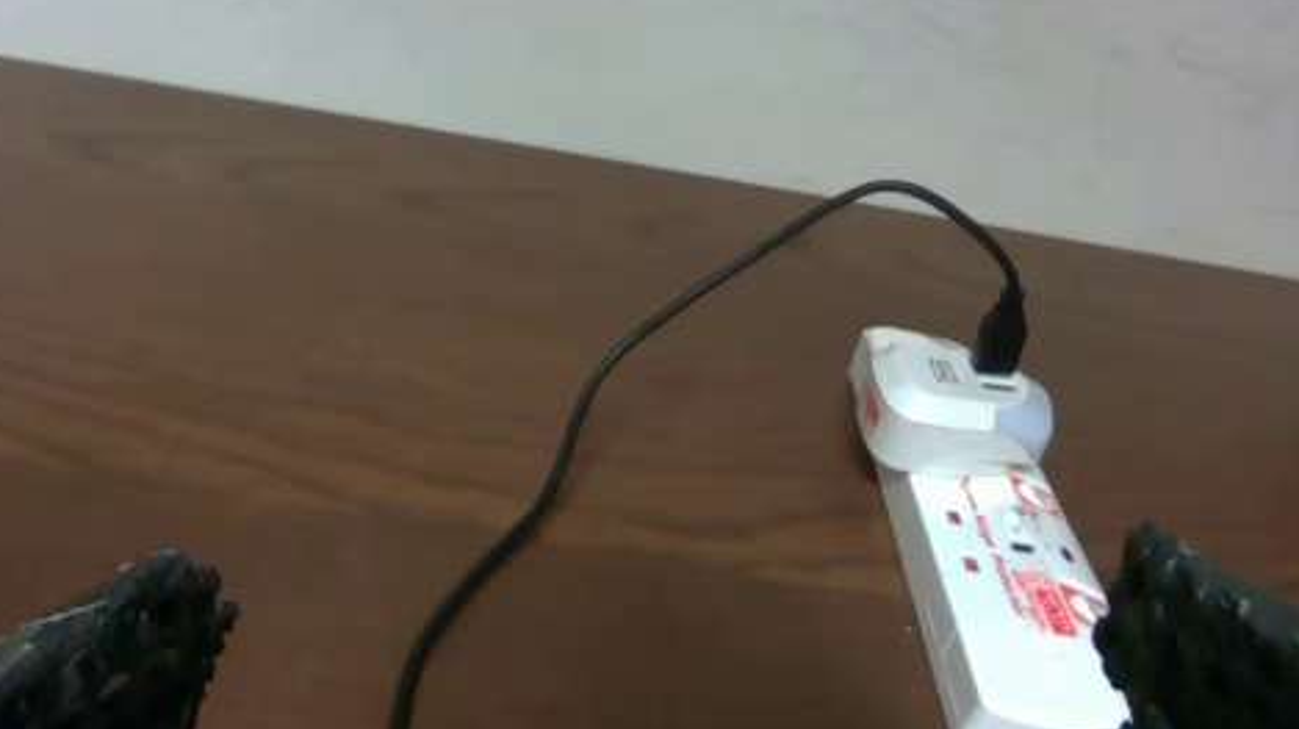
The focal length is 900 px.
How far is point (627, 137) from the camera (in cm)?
61.3
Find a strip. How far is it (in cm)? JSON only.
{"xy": [1006, 613], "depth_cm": 29.0}
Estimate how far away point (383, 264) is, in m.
0.458
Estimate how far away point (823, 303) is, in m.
0.494
